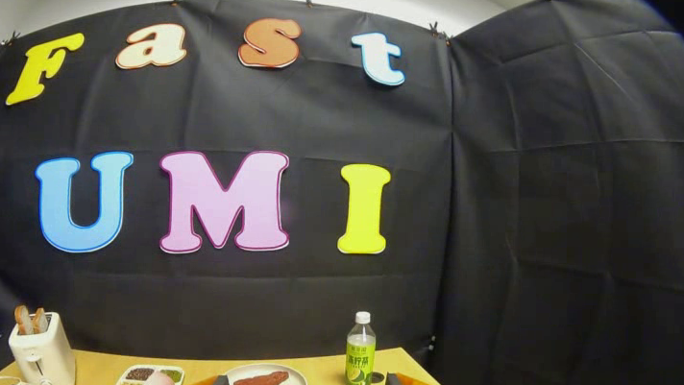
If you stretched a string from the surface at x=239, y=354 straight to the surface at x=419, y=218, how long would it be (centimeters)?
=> It's about 71.7 centimeters.
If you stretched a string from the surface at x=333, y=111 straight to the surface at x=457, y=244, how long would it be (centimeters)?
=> It's about 62.7 centimeters.
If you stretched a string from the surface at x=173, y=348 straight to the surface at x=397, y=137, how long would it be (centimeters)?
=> It's about 97.3 centimeters.
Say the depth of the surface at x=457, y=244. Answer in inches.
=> The surface at x=457, y=244 sits about 39.4 inches away.
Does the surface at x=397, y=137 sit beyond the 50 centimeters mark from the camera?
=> Yep.
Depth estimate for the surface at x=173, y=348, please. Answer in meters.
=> 0.647 meters from the camera.
